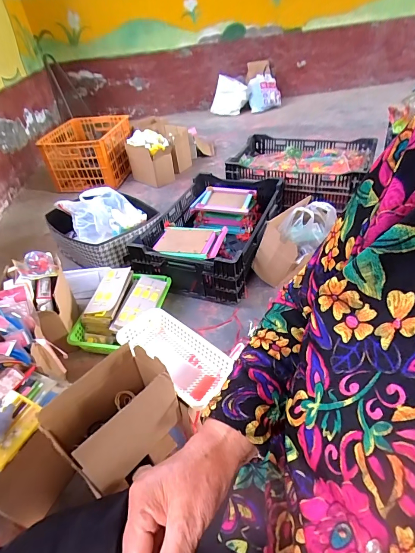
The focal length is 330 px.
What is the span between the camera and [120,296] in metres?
1.065

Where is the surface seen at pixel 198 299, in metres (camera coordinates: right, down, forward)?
(-0.031, 0.080, 1.179)

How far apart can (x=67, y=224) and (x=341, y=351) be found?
150.3 cm

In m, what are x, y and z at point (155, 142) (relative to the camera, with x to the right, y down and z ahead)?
(-0.301, -0.772, 1.929)

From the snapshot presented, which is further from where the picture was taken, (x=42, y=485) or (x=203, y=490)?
(x=42, y=485)

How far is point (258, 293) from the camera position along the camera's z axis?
1170 mm

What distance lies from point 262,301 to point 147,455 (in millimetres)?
623

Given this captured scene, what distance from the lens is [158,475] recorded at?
10.30 inches

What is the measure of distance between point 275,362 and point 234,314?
0.760m

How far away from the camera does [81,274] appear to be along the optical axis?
126.2cm

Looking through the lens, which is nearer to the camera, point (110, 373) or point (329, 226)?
point (110, 373)

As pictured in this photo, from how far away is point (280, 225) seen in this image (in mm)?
1027

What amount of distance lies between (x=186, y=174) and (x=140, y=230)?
0.961 metres

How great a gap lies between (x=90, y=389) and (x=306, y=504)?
1.566ft

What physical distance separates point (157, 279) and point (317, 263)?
869 mm

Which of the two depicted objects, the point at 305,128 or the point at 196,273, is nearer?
the point at 196,273

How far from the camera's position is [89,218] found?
55.50 inches

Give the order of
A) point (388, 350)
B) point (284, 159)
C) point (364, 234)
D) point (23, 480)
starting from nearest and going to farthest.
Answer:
point (388, 350) < point (364, 234) < point (23, 480) < point (284, 159)

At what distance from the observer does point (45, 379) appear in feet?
2.344

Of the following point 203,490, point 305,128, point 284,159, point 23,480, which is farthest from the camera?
point 305,128

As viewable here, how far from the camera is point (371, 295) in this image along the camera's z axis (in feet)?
0.698

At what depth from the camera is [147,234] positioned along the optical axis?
1268mm

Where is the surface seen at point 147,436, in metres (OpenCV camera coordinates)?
(-0.110, 0.293, 0.612)
